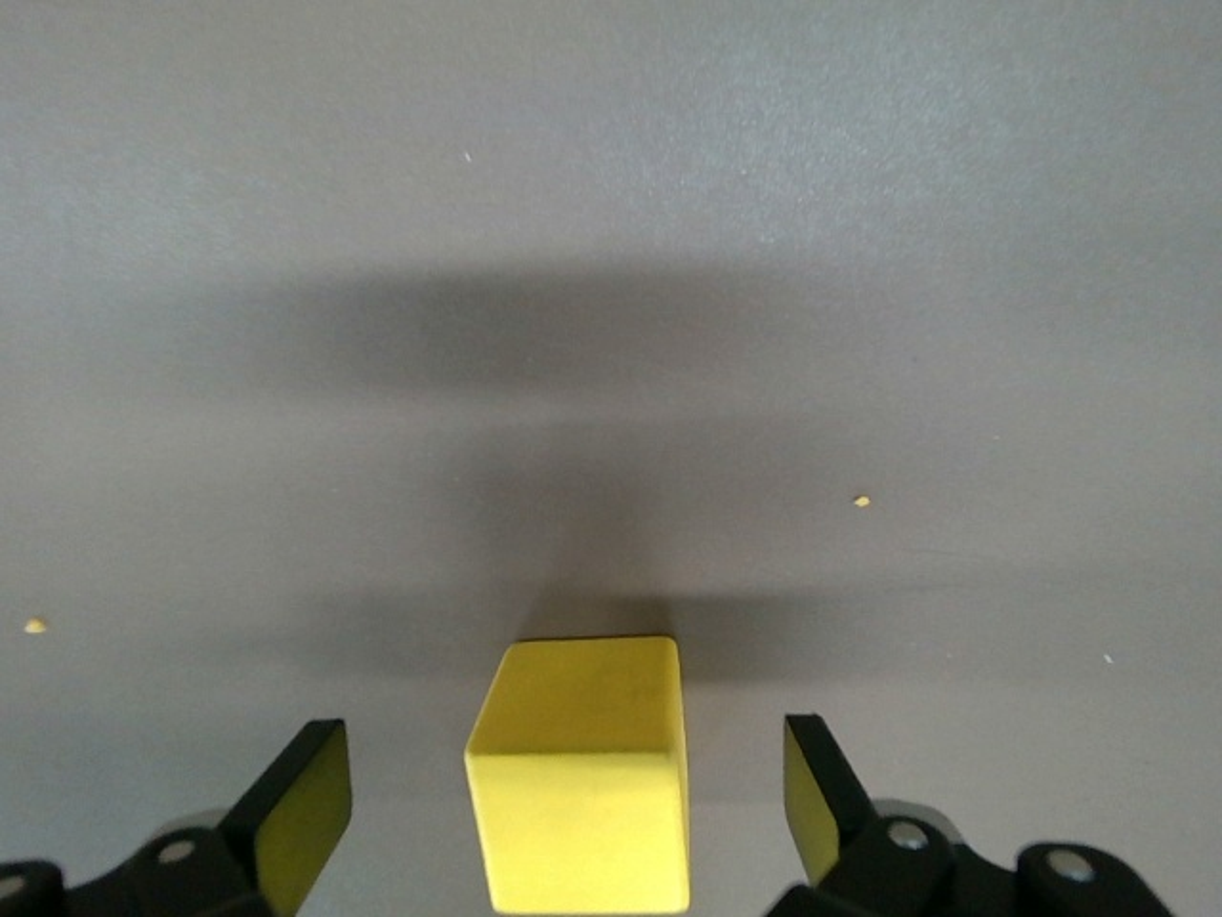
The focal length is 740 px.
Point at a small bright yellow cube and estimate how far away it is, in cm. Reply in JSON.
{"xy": [575, 749], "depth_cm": 16.6}
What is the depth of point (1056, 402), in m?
0.18
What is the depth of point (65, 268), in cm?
19.6
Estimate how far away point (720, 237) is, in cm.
17.8
